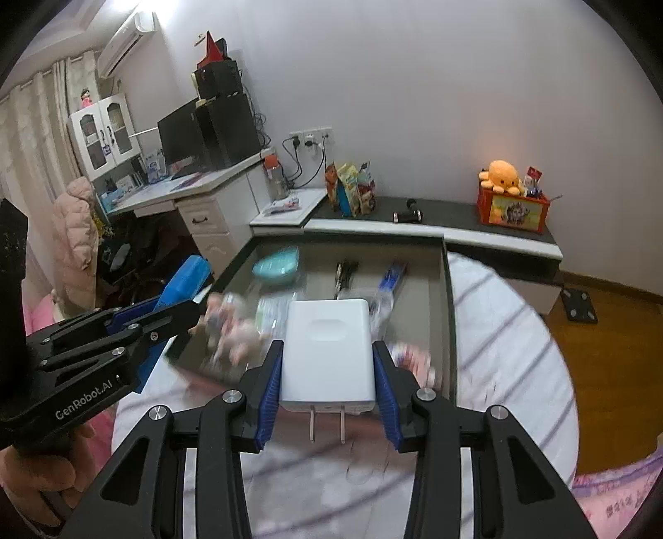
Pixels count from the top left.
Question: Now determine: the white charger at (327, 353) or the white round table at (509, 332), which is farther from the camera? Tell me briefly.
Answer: The white round table lies farther out.

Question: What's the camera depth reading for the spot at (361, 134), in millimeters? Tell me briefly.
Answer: Depth: 1089 mm.

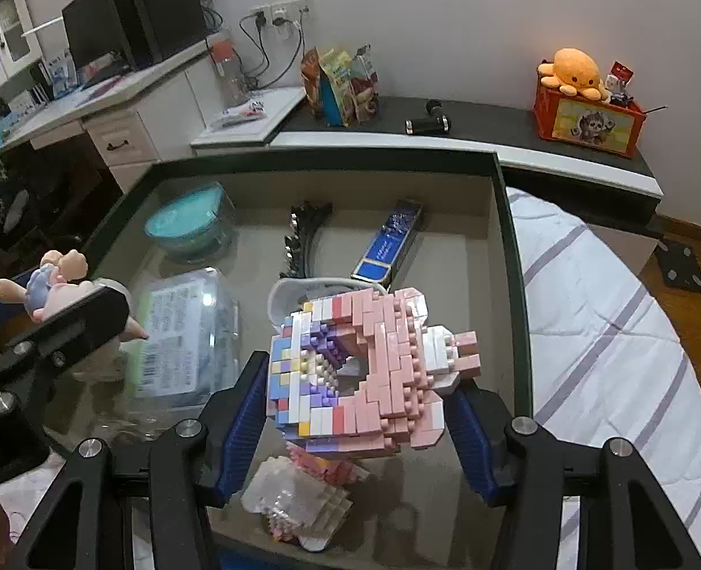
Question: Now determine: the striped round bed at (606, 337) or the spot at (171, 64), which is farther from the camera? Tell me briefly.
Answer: The spot at (171, 64) lies farther out.

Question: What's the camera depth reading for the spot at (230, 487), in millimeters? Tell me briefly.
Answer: Depth: 68 mm.

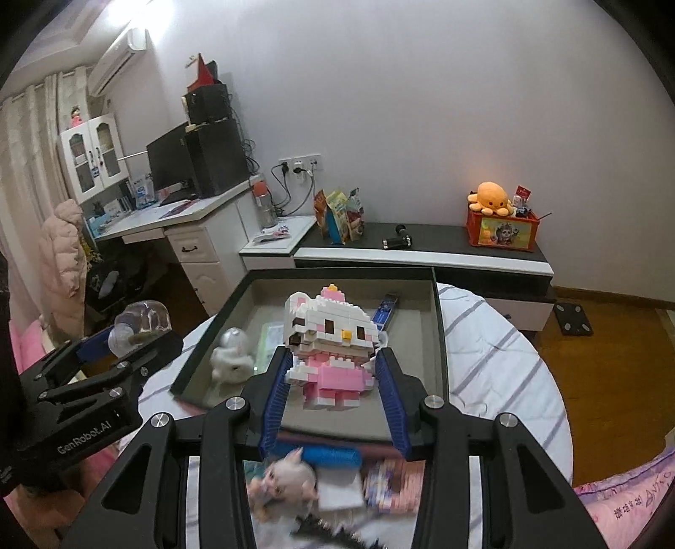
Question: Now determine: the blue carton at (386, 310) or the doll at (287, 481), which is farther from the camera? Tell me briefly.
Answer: The blue carton lies farther out.

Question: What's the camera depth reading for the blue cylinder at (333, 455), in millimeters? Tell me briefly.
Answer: Depth: 173 mm.

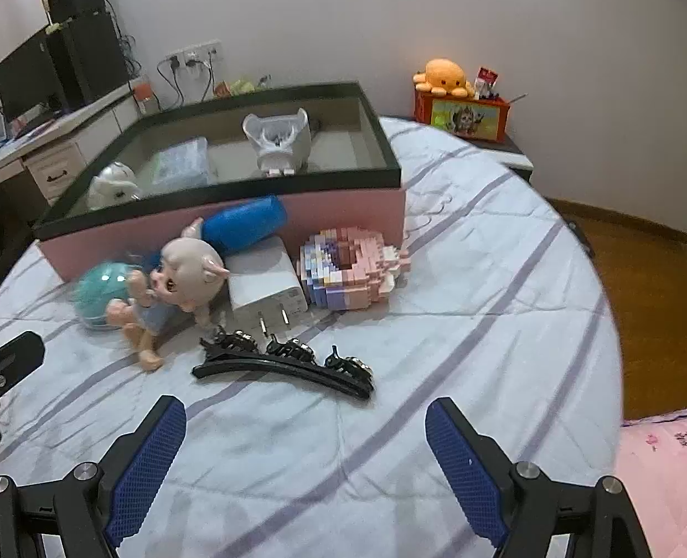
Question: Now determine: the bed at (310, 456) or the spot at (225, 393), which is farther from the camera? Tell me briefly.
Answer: The spot at (225, 393) lies farther out.

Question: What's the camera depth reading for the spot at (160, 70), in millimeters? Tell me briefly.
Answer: Depth: 1083 mm.

